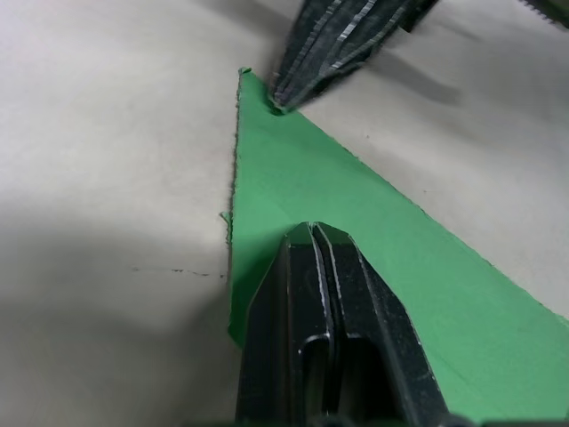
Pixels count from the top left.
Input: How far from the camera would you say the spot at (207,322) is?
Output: About 8.5 centimetres from the camera.
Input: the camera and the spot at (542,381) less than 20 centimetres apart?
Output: yes
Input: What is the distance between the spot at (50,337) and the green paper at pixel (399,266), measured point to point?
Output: Around 9.0 centimetres, point to point.
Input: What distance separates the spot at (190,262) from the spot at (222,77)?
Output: About 6.8 centimetres.
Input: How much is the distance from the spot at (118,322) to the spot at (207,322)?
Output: Around 2.0 centimetres, point to point.
